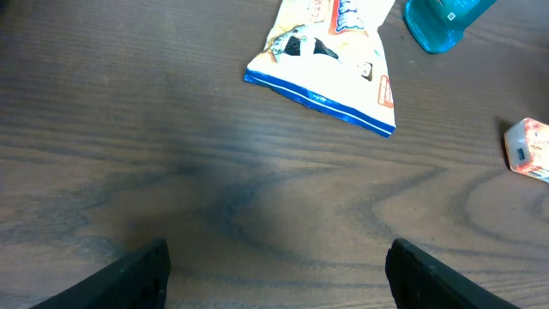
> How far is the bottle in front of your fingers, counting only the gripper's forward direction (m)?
about 0.268 m
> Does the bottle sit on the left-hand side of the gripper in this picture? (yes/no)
no
